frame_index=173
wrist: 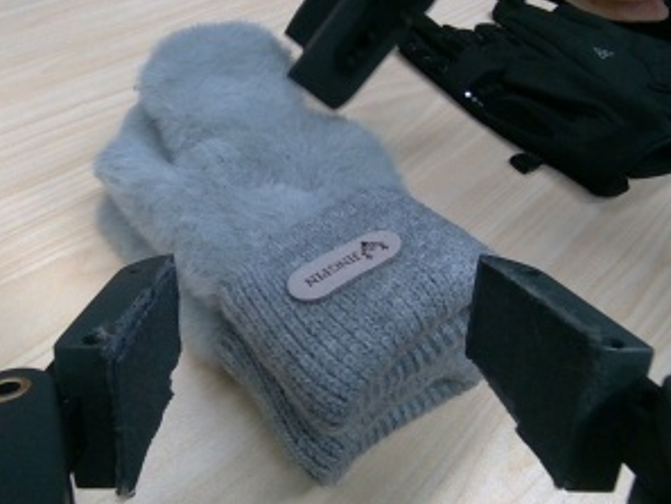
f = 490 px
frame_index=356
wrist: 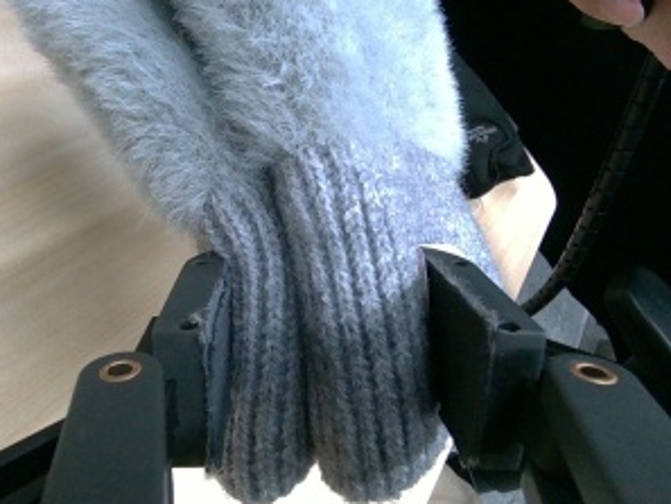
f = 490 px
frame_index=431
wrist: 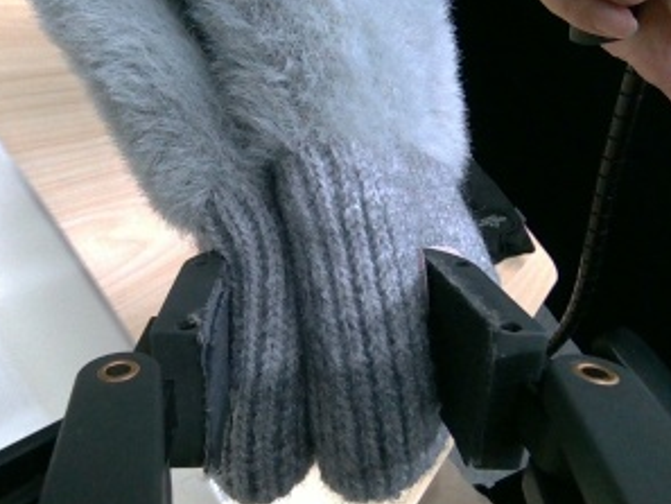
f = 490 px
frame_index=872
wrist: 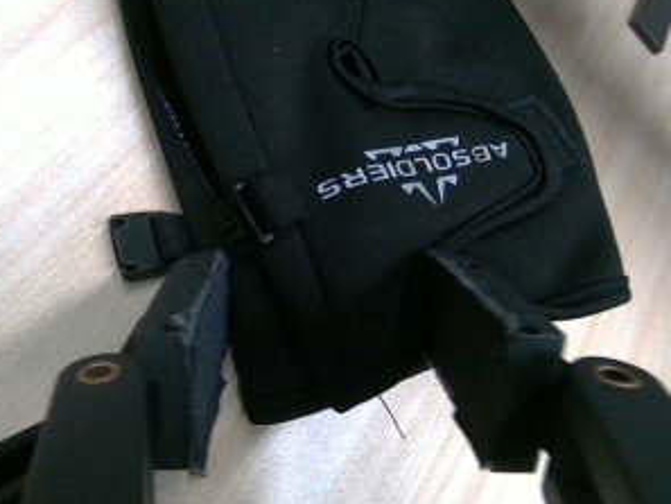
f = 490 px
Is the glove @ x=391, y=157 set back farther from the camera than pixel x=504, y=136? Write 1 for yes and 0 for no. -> 0
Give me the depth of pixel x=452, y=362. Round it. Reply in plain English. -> Around 3 inches.
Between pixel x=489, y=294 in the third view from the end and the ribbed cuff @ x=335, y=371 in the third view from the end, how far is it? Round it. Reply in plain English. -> 1 inch
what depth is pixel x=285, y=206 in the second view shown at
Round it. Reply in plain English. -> It's about 4 inches away.
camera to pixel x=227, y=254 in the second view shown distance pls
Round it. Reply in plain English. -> I'd say 4 inches.
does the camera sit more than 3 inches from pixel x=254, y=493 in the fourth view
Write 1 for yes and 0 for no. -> 1
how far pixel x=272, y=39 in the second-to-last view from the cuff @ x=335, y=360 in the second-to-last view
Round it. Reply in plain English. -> They're about 2 inches apart.
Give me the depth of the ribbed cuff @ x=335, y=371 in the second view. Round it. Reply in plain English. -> That's 3 inches.
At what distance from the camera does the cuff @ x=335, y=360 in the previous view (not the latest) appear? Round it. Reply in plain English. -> It's roughly 3 inches from the lens.
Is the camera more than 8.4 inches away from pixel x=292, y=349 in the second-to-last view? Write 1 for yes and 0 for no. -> 0
